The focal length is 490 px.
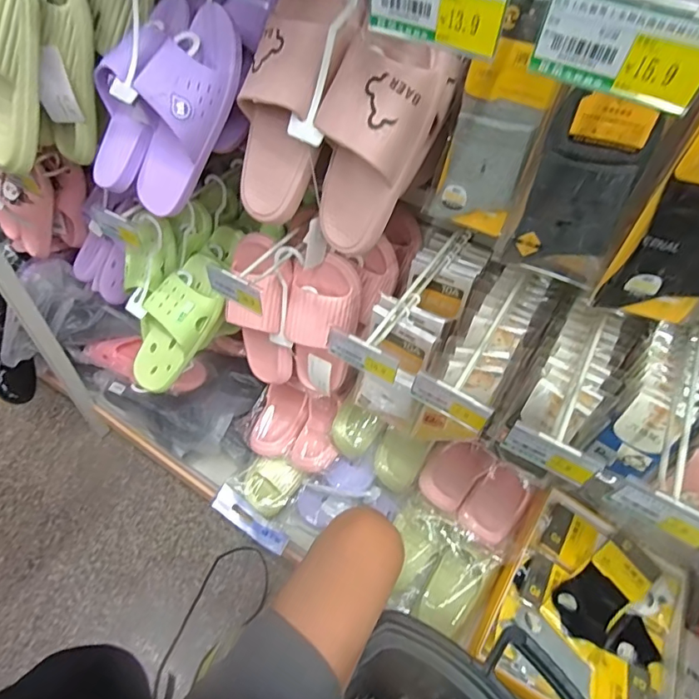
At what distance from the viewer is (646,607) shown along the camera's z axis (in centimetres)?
86.8

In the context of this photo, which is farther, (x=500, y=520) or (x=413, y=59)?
(x=500, y=520)

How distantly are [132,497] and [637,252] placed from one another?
1.079 meters

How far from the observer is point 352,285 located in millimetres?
706

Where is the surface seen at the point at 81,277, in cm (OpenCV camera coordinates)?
(-54.0, -14.5, 95.1)

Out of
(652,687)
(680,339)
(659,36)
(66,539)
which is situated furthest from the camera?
(66,539)

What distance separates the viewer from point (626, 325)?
65.2cm

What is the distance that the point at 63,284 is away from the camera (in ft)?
3.023

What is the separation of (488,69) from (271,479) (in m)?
0.743

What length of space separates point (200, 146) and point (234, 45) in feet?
0.356

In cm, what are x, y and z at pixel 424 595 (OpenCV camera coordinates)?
(13.4, 44.5, 88.0)

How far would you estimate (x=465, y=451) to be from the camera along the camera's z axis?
0.995 m

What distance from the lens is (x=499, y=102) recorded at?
518mm

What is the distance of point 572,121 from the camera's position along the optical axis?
0.444m

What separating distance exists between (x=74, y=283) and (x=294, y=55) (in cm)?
75.1

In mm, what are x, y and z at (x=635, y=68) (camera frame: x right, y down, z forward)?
(139, -137, 248)

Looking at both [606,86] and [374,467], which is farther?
[374,467]

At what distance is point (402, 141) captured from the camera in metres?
0.478

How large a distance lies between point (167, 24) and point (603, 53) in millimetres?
500

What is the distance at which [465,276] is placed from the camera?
0.698 meters

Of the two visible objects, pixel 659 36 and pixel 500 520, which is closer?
pixel 659 36

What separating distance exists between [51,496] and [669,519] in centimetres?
118.0

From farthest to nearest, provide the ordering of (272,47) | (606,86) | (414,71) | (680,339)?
(680,339)
(272,47)
(414,71)
(606,86)
